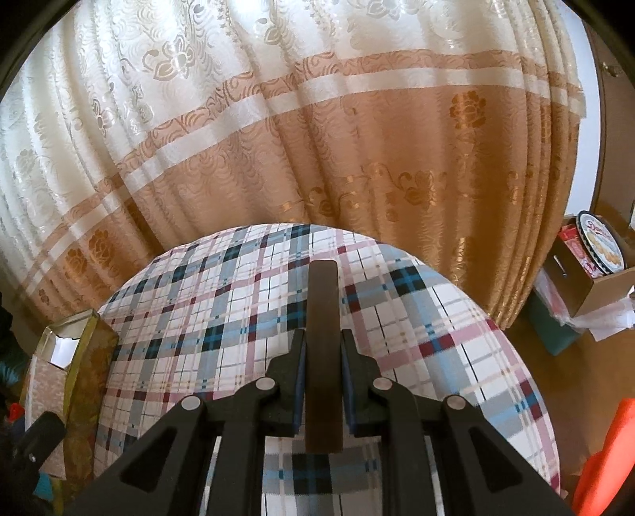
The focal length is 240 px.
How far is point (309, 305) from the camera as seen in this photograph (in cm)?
12.1

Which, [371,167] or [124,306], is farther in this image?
[371,167]

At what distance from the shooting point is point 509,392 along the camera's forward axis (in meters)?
0.088

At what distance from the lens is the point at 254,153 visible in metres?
0.263

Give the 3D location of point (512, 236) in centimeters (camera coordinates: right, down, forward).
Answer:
(39.3, -7.5, 38.1)

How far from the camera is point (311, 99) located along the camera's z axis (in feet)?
0.836

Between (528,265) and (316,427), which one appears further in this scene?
(528,265)

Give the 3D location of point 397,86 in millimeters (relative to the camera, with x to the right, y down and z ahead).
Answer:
(118, -285, 278)

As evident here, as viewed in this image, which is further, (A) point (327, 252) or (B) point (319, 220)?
(B) point (319, 220)

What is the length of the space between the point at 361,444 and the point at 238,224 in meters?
0.333

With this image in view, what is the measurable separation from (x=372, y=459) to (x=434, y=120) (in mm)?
427

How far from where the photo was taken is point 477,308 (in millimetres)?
132

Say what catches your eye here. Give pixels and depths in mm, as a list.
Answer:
- thin dark-brown slab (324, 349): 108 mm

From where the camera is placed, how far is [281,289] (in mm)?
203

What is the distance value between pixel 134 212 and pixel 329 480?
0.487m

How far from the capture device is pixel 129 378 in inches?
6.93

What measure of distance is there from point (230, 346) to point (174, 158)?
276 mm

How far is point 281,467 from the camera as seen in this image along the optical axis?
0.102m
